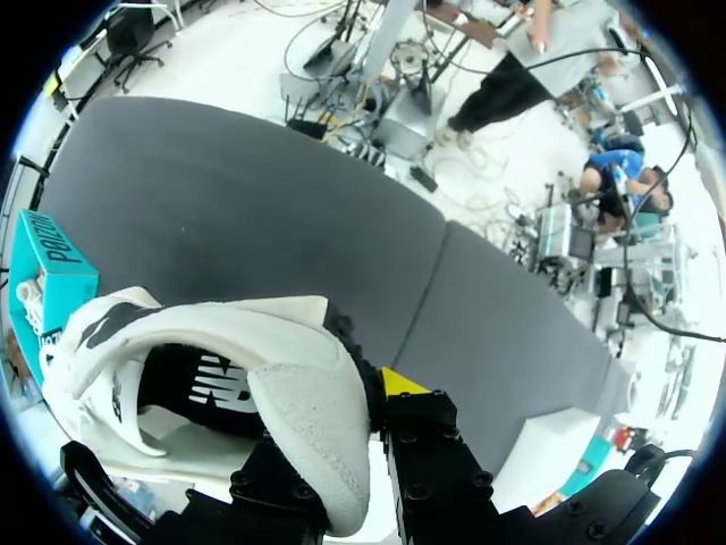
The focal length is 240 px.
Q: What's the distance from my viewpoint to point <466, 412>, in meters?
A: 0.412
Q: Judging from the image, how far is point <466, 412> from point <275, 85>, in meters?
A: 1.771
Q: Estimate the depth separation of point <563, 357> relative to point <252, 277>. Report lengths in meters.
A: 0.180
